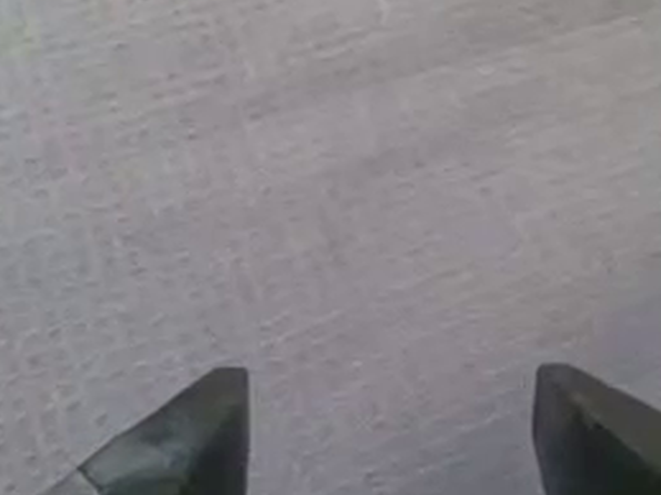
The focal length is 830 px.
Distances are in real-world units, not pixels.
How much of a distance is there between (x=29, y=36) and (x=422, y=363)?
105 mm

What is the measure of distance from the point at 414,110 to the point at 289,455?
0.074m

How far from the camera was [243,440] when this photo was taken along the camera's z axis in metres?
0.095

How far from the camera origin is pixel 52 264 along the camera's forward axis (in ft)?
0.506

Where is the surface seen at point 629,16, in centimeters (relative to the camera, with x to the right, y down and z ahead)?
(6.5, -5.0, 18.3)

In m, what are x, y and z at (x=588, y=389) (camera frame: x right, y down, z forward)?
(0.030, 0.017, 0.097)

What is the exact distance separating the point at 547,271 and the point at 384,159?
0.126 feet

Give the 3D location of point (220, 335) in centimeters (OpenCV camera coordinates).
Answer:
(-2.0, 1.6, 15.1)

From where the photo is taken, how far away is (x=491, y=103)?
17.3 cm

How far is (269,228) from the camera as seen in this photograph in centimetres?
15.9

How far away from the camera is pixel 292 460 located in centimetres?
14.2

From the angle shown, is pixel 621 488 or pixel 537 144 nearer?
pixel 621 488

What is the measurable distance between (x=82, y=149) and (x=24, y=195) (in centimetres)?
1.4

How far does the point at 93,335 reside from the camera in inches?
5.88

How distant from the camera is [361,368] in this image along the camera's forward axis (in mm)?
150

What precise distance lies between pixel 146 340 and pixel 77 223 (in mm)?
27

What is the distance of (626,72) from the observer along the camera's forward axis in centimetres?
17.7

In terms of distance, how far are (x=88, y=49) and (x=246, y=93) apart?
35 millimetres

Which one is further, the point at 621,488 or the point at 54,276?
the point at 54,276

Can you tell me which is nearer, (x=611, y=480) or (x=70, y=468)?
(x=611, y=480)

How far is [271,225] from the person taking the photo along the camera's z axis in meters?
0.160
